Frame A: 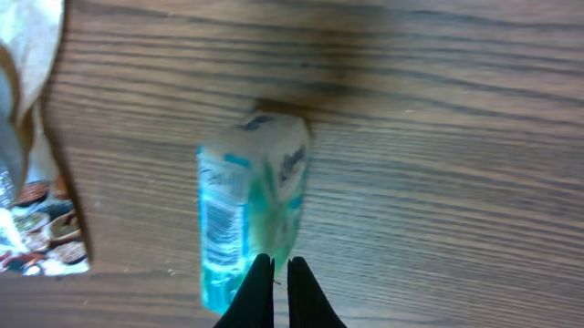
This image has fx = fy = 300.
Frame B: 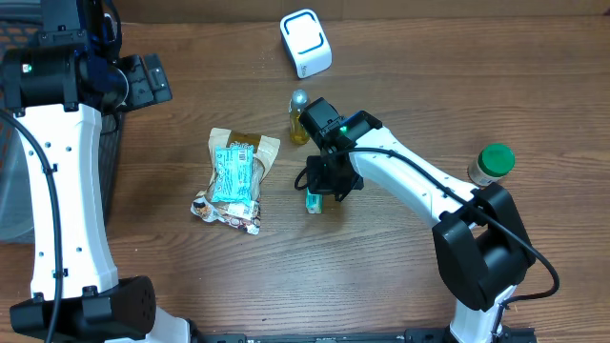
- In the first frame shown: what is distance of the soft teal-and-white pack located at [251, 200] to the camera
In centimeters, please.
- about 9.2 cm
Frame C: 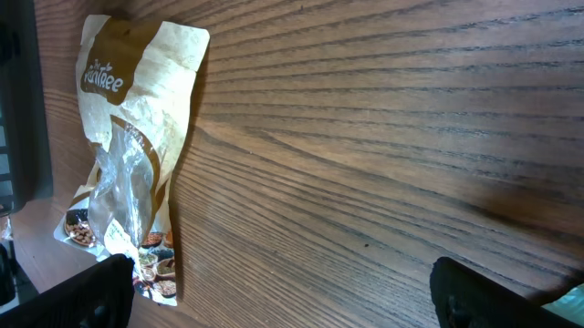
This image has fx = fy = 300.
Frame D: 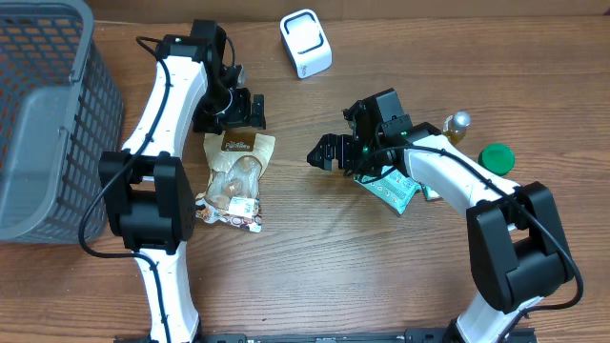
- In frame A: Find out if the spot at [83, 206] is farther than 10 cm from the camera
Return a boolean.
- true
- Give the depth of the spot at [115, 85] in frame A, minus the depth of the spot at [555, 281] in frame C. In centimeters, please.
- 4.1 cm
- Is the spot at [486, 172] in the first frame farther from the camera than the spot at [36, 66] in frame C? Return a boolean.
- false
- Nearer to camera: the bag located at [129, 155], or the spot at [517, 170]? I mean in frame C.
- the spot at [517, 170]
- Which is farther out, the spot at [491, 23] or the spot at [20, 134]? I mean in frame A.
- the spot at [20, 134]
